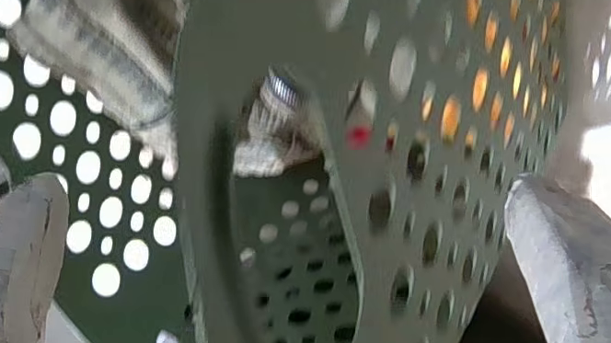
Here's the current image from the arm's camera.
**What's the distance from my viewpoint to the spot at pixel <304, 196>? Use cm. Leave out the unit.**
49.4

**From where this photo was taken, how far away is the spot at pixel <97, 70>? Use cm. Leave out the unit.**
35.3

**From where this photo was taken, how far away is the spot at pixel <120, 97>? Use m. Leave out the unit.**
0.368

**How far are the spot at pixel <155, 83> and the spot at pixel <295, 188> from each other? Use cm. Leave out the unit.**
17.7

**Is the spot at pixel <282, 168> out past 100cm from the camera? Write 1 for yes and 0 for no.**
0

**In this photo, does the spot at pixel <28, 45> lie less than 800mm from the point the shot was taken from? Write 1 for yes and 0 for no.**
1

